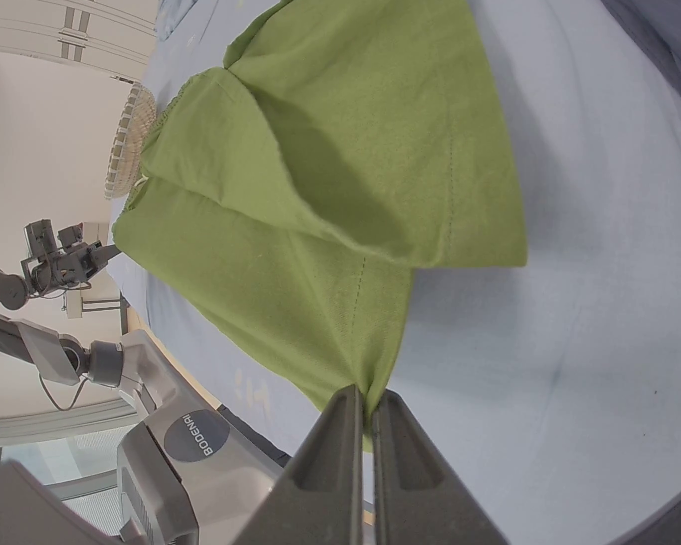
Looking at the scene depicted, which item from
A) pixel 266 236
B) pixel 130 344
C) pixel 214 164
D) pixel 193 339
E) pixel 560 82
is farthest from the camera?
pixel 130 344

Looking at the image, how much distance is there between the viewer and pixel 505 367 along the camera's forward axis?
96 millimetres

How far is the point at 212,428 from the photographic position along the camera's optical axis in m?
0.254

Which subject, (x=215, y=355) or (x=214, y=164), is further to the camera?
(x=215, y=355)

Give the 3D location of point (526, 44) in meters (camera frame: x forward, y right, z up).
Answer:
(0.079, 0.089, 0.112)

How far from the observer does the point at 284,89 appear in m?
0.155

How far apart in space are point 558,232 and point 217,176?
0.222 m

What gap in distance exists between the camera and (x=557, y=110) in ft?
0.252

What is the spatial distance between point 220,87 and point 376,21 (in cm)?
15.1

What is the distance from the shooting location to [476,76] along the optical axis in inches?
3.47

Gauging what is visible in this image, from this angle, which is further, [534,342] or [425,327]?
[425,327]

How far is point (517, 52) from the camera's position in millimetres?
83

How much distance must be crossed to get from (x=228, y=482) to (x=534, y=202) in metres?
0.311

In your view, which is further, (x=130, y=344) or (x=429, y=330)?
(x=130, y=344)

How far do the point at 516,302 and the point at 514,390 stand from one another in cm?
3.9

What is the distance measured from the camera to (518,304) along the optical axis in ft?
0.305

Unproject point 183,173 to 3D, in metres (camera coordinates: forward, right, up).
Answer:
(0.212, -0.147, 0.089)

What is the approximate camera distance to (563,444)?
0.252ft

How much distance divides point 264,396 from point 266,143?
0.612ft

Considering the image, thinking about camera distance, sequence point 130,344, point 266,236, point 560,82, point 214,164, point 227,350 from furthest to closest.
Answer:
point 130,344, point 227,350, point 214,164, point 266,236, point 560,82

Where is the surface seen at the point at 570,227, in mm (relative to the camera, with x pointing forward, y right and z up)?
(79, 91, 17)

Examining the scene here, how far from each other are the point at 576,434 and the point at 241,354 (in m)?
0.232

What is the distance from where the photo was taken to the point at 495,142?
87mm
